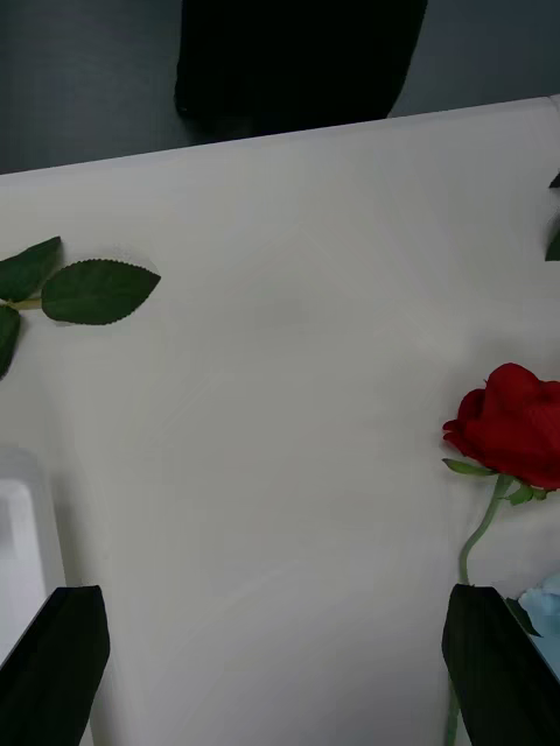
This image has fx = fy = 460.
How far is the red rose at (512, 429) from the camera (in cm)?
27.7
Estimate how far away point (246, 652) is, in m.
0.28
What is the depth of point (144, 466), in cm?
28.9
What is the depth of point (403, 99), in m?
1.29
